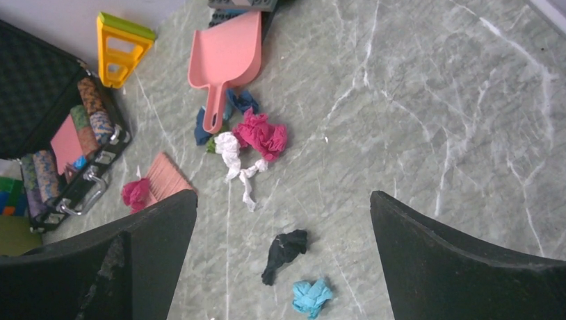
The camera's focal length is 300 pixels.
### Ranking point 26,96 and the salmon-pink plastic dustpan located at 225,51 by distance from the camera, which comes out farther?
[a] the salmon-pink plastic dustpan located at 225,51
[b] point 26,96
b

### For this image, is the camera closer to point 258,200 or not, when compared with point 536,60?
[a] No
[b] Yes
a

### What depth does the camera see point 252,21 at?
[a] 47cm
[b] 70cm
a

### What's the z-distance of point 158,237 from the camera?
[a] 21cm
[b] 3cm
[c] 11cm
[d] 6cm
c

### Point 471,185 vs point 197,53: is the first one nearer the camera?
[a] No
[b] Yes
b

